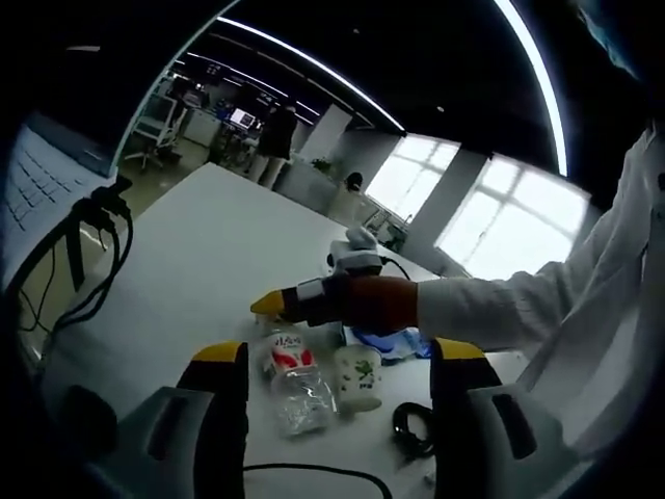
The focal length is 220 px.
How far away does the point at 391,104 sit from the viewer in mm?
3980

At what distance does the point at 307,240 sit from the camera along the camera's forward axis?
69.6 cm

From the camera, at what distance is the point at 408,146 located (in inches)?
165.23

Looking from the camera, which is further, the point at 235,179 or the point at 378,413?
the point at 235,179

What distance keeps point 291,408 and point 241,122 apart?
11.676 feet

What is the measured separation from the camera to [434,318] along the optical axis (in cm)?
24.3

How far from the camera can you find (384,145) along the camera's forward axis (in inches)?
189.00

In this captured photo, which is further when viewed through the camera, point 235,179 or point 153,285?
point 235,179

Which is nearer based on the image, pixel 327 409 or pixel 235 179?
pixel 327 409

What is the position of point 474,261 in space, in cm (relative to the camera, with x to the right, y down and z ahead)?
(173.5, 17.4, 243.9)

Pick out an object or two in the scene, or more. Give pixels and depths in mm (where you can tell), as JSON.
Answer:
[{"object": "white cup", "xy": [358, 376], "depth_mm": 235}, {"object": "black coiled strap", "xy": [414, 426], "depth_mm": 246}, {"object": "clear plastic bottle", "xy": [294, 383]}, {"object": "white table", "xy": [218, 250], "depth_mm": 376}]

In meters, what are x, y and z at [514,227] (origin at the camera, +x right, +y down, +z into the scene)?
(2.190, -0.259, 2.084)

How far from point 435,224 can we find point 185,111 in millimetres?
4000

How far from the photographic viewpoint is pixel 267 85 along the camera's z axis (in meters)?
4.244

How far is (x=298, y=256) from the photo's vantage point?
564 millimetres

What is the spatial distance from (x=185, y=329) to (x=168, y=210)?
0.980 feet

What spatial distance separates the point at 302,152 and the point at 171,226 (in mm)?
5698

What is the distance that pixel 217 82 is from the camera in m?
2.101
